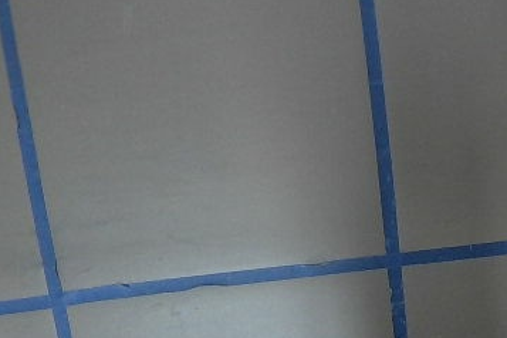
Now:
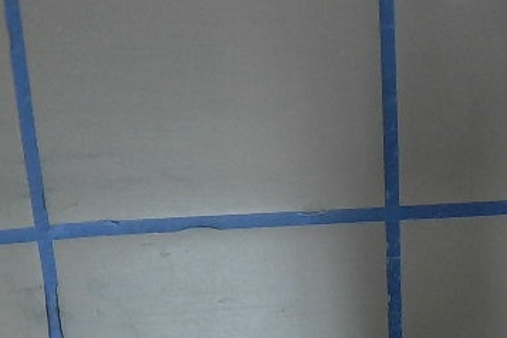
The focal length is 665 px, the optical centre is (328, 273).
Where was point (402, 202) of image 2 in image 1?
[403, 248]
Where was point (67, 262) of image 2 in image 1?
[81, 326]
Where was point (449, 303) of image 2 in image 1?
out of view
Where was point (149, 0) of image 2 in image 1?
[147, 73]
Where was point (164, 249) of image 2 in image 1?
[174, 308]
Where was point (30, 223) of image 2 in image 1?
[44, 291]
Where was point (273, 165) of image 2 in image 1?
[275, 221]
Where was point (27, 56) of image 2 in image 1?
[34, 132]
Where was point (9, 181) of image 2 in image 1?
[22, 252]
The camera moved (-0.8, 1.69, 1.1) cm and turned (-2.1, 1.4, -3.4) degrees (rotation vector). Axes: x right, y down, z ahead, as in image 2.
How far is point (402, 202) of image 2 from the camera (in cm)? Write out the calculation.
Same point in image 1: (403, 248)
Lens distortion: small
Corrected for the turn = (403, 248) rotated by (2.1, -1.4, 3.4) degrees = (389, 228)
Parallax in y = 228 − 202 = 26 px
Pixels from centre = 228 − 273 = -45 px
Depth = (focal length × move down − pixels from centre × move ahead) ÷ parallax = (665 × 1.69 − (-45) × 1.1) ÷ 26 = (1123.85 − (-49.5)) ÷ 26 = 1173.35 ÷ 26 = 45.1 cm
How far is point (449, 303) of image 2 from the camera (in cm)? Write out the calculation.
Same point in image 1: out of view, so can't triangulate
Depth ≈ 46.2 cm
